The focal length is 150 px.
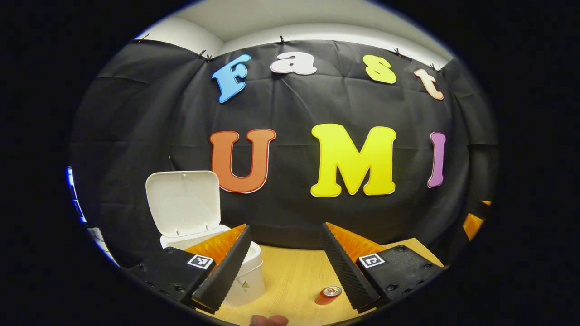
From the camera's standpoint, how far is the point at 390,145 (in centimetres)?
46.9

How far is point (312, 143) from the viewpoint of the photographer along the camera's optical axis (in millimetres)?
538

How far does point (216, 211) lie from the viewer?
351mm

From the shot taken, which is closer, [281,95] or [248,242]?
[248,242]

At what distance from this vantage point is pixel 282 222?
0.558 metres

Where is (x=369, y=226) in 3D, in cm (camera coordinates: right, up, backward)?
(33.7, -28.8, -49.8)

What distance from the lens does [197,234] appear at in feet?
0.942

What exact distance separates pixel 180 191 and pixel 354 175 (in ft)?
1.795

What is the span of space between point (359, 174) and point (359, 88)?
0.447m

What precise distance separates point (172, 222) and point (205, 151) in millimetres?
460

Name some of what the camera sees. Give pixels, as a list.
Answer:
- pop can [328, 295]
- white desktop garbage bin [247, 280]

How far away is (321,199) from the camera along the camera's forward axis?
20.71 inches

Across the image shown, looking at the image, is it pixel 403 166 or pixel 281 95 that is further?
pixel 281 95

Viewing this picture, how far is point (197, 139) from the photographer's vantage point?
612 mm

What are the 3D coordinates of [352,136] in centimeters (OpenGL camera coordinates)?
(24.5, 13.0, -51.1)

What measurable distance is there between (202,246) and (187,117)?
0.803 metres

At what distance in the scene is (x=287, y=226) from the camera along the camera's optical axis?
556 mm

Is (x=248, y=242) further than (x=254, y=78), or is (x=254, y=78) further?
(x=254, y=78)
